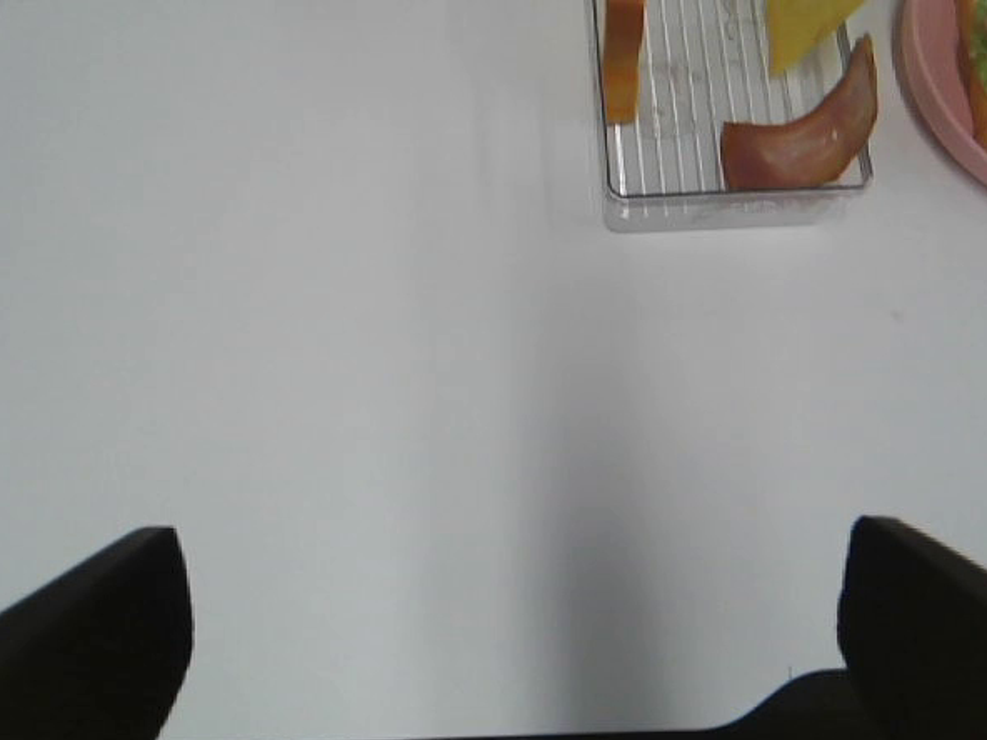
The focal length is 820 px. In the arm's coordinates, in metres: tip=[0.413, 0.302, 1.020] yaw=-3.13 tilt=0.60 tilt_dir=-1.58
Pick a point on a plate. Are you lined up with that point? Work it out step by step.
Plate: pixel (944, 115)
Spot straight below the gripper: (492, 567)
Gap right in the picture ≈ 0.240 m
Gap up in the picture ≈ 0.239 m
Picture right, in the arm's axes = (cos(yaw), sin(yaw)) = (cos(-3.13), sin(-3.13)) = (-1.000, -0.012)
Picture up, in the arm's axes = (-sin(yaw), cos(yaw)) = (0.012, -1.000)
Move = gap right × picture right + gap up × picture up = 0.240 × (-1.000, -0.012) + 0.239 × (0.012, -1.000) = (-0.237, -0.242) m
Target = tip + move = (0.413, 0.302) + (-0.237, -0.242) = (0.176, 0.060) m
Length of the move = √((-0.237)² + (-0.242)²) = 0.339 m
Lined up (within 0.02 m)? 0.339 ≥ 0.02, so no
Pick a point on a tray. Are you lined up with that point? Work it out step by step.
Tray: pixel (704, 59)
Spot straight below the gripper: (492, 567)
Gap right in the picture ≈ 0.118 m
Gap up in the picture ≈ 0.287 m
Picture right, in the arm's axes = (cos(yaw), sin(yaw)) = (cos(-3.13), sin(-3.13)) = (-1.000, -0.012)
Picture up, in the arm's axes = (-sin(yaw), cos(yaw)) = (0.012, -1.000)
Move = gap right × picture right + gap up × picture up = 0.118 × (-1.000, -0.012) + 0.287 × (0.012, -1.000) = (-0.115, -0.288) m
Target = tip + move = (0.413, 0.302) + (-0.115, -0.288) = (0.298, 0.014) m
Length of the move = √((-0.115)² + (-0.288)²) = 0.310 m
Lined up (within 0.02 m)? 0.310 ≥ 0.02, so no
